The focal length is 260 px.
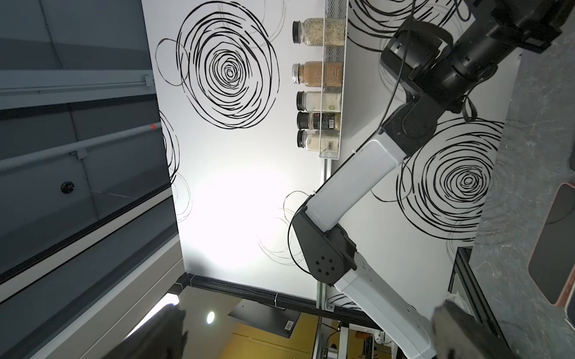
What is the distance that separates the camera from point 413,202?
0.698 meters

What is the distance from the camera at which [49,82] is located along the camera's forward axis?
201.5 centimetres

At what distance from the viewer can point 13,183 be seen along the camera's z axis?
2.176 metres

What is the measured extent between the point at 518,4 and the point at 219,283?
1059 millimetres

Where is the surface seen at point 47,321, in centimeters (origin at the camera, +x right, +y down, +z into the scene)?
(-174.6, 96.8, 210.3)

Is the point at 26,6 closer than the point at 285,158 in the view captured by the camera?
No

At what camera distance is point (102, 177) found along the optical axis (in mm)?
2770

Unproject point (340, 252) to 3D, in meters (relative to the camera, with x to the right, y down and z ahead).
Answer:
(0.091, 0.114, 0.433)

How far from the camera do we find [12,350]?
191.7 cm

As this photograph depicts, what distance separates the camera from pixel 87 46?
8.164 feet

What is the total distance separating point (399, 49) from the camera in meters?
0.338

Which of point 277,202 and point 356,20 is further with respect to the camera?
point 277,202

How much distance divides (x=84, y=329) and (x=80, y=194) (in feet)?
3.977

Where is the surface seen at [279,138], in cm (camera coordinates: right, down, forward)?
(-2.2, -11.2, 75.0)

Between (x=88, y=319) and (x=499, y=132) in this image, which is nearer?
(x=499, y=132)

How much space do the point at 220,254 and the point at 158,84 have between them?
569mm

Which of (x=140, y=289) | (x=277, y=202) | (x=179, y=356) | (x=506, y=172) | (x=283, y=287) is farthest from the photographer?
(x=140, y=289)

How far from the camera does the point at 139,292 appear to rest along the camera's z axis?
7.621 feet

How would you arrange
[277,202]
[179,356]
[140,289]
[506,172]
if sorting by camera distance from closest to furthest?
[179,356] < [506,172] < [277,202] < [140,289]

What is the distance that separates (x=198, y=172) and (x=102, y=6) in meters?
2.694

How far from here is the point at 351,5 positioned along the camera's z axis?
1.904ft

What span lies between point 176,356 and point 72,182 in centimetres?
311.9

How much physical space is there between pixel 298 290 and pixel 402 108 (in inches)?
28.72
